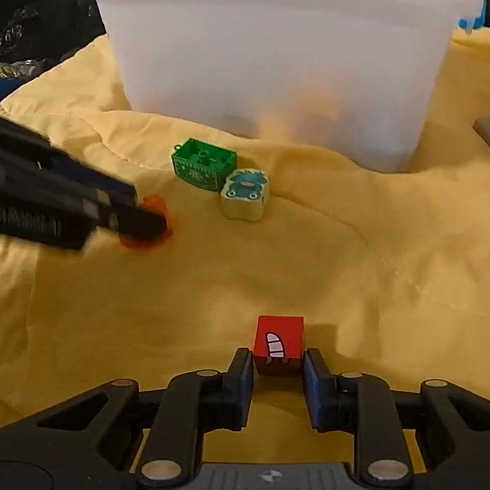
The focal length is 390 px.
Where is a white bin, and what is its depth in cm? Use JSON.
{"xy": [321, 41], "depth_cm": 18.6}
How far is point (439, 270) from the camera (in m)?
0.19
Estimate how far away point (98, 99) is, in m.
0.30
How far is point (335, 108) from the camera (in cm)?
22.2
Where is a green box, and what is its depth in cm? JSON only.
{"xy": [199, 163], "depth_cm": 22.2}
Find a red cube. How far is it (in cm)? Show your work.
Pixel: (280, 336)
Edge pixels: (277, 376), (279, 316)
Size in pixels = √((279 − 277)² + (376 − 316)²) = 60 px
Real size ≈ 2.3 cm
Distance = focal length × real size ÷ size in pixels = 390 × 2.3 ÷ 60 = 14.9 cm
